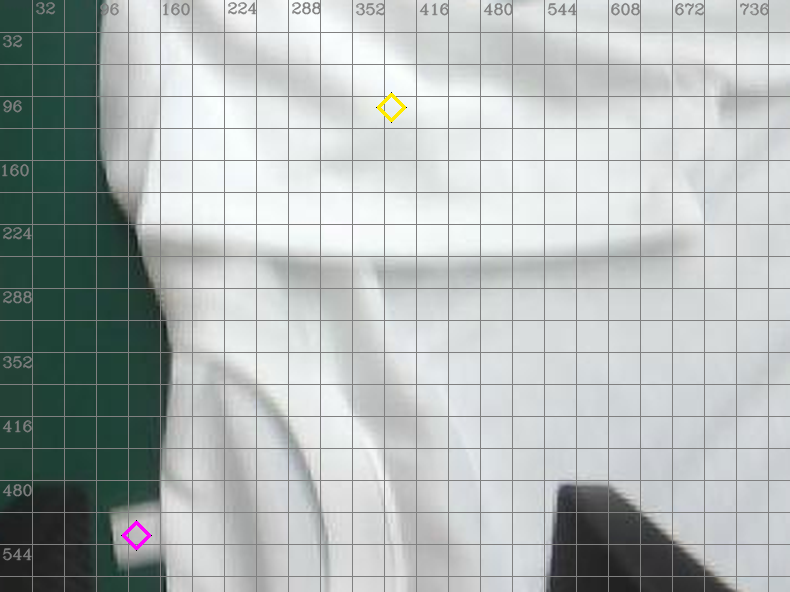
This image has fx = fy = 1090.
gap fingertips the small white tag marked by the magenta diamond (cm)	23.3
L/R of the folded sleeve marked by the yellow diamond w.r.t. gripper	right
